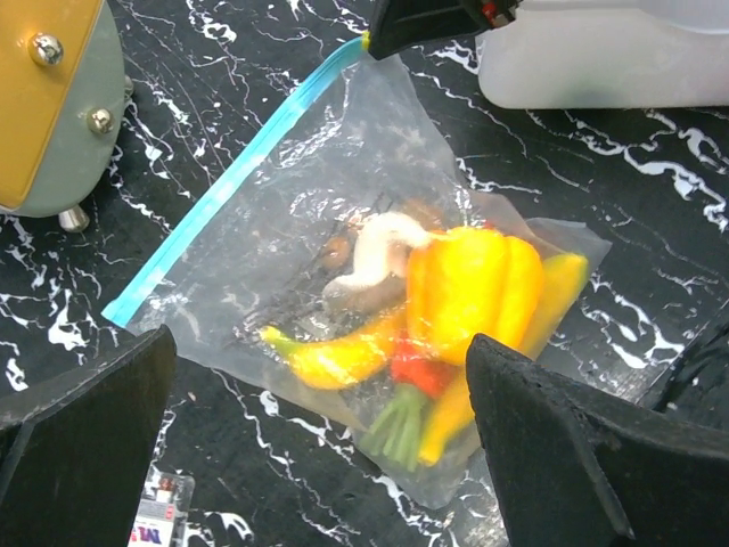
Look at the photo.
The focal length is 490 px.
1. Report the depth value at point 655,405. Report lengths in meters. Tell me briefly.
About 0.367 m from the camera.
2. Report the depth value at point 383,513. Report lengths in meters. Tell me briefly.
About 0.345 m from the camera.
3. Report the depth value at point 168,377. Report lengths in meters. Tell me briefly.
About 0.142 m from the camera.
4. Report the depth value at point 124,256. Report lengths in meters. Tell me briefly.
About 0.425 m from the camera.
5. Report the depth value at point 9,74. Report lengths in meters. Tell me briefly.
About 0.314 m from the camera.
